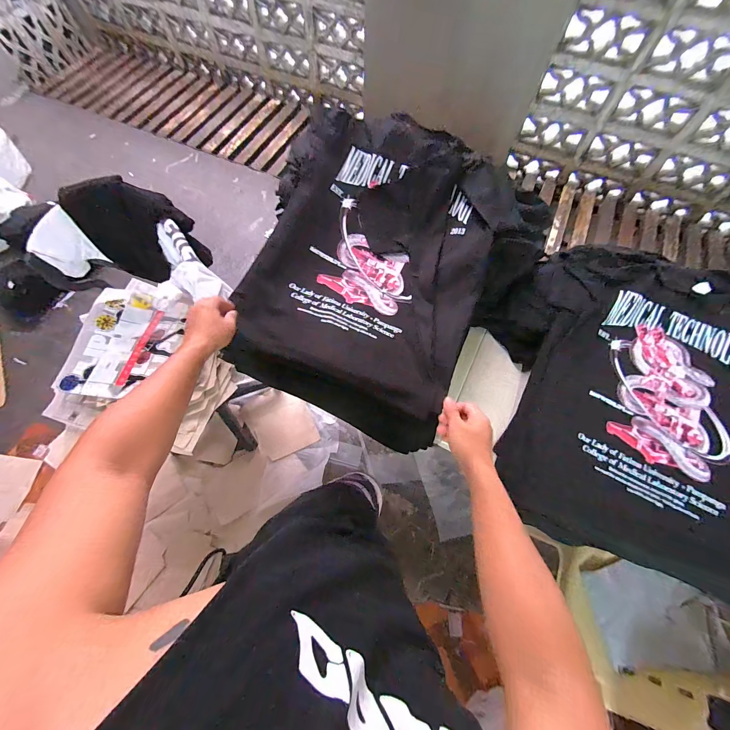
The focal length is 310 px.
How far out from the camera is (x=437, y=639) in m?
1.10

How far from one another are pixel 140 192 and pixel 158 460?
738mm

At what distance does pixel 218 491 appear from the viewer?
128.0cm

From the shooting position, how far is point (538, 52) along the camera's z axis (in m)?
1.69

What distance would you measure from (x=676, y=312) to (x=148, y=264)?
4.516 feet

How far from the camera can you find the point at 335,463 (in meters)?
1.31

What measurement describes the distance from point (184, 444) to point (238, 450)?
0.54m

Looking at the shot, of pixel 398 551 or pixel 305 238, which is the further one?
pixel 398 551

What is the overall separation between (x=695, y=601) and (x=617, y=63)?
233.6 centimetres

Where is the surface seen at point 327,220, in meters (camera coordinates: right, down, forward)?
(-0.089, -0.340, 0.722)

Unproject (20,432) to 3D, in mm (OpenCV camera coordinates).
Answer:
(-1753, 342, 1559)

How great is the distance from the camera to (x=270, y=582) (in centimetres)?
26.0

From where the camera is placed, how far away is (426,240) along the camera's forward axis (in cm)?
73.0

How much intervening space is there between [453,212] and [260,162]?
188.9 centimetres

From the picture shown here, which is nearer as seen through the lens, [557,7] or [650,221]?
[557,7]

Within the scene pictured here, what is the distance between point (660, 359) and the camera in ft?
2.27

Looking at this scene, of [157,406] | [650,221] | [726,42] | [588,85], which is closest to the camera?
[157,406]

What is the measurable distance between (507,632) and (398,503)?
1021 millimetres

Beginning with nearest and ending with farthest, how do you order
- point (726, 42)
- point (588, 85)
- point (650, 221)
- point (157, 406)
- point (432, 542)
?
point (157, 406), point (432, 542), point (726, 42), point (588, 85), point (650, 221)

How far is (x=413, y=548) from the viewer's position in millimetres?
1240

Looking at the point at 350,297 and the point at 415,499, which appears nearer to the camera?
the point at 350,297

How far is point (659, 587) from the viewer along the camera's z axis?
757 millimetres

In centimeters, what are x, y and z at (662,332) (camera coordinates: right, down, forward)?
(69.2, -7.6, 71.2)
